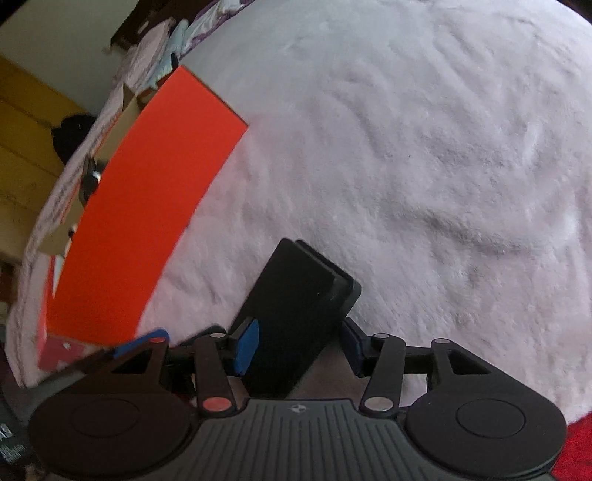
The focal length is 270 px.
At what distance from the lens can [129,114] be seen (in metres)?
0.375

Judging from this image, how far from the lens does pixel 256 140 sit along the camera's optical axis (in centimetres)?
28.7

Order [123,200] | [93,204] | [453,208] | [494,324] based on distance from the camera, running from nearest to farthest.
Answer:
[494,324] < [453,208] < [93,204] < [123,200]

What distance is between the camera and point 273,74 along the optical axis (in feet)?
1.138

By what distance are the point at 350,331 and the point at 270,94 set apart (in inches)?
12.89

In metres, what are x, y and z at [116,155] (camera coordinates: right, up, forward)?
(-0.180, 0.101, 0.215)

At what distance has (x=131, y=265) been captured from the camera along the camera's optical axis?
26.8 centimetres

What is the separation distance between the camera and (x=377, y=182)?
0.603ft

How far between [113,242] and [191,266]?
0.094 meters

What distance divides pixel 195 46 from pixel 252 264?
149.5 cm

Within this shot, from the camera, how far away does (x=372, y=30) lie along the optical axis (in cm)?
26.9

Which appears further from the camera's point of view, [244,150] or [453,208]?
[244,150]

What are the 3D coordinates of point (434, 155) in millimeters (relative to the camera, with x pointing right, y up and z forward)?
(94, 71, 167)

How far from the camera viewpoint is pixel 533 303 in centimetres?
10.6

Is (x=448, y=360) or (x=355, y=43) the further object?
(x=355, y=43)

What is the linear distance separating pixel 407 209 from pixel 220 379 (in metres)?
0.148

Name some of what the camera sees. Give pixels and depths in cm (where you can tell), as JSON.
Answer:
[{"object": "pink blanket", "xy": [426, 148], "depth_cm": 17.2}, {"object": "flat black rectangular case", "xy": [296, 315], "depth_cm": 14.0}, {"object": "red cloth", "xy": [577, 451]}]

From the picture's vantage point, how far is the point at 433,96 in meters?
0.183
